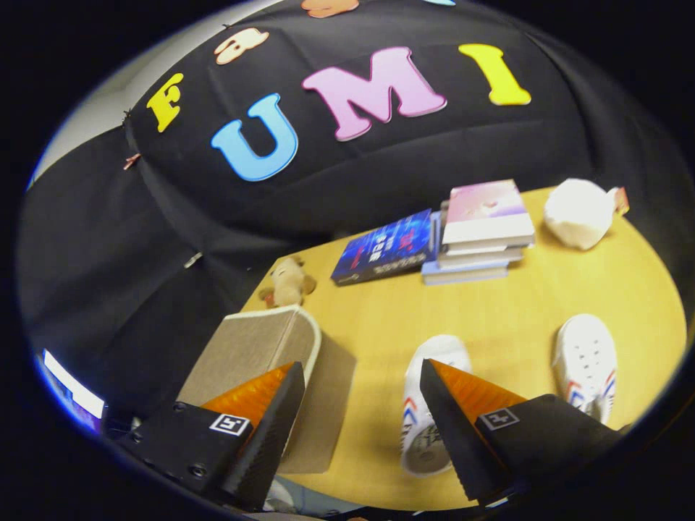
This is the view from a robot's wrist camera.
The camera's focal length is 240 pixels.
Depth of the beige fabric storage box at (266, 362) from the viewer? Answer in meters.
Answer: The beige fabric storage box at (266, 362) lies at roughly 0.243 metres from the camera.
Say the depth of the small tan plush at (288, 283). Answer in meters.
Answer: The z-distance from the camera to the small tan plush at (288, 283) is 0.639 metres.
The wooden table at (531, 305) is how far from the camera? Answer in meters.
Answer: In camera coordinates, the wooden table at (531, 305) has a depth of 0.295 metres.
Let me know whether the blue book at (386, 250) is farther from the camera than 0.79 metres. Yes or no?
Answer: no
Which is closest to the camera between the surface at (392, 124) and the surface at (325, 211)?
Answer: Between the surface at (392, 124) and the surface at (325, 211), the one more in the foreground is the surface at (392, 124).
